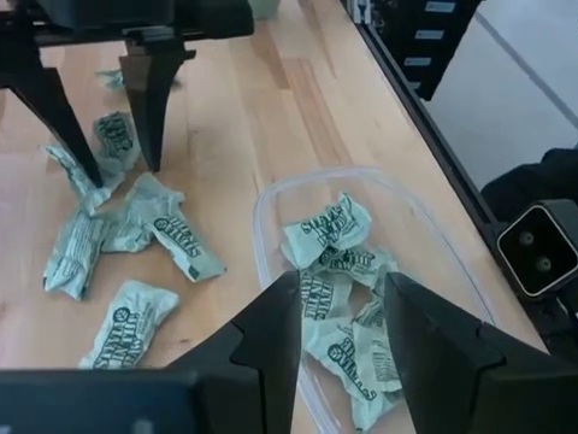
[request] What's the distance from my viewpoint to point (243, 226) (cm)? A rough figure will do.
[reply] 24 cm
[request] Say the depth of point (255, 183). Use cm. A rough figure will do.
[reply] 27 cm
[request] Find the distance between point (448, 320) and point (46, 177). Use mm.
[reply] 253 mm
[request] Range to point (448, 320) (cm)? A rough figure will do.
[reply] 7 cm
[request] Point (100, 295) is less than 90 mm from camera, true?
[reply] nope
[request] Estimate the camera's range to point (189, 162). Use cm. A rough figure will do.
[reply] 27 cm
